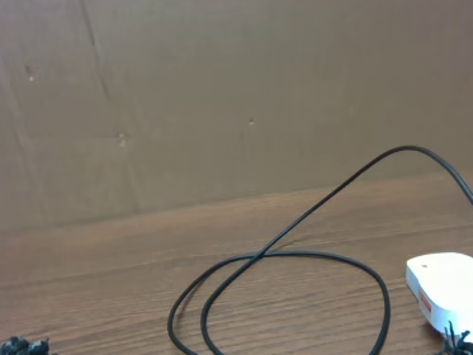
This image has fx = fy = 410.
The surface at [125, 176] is 6.7 cm above the work surface.
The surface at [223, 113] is 13.7 cm above the work surface.
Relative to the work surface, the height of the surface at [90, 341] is 0.0 cm.
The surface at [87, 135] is 13.9 cm above the work surface.
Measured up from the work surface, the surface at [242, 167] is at 5.2 cm.
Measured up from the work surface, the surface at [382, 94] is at 12.7 cm.
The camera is 26.1 cm above the work surface.
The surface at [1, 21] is 30.5 cm above the work surface.
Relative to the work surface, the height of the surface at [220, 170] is 5.3 cm.
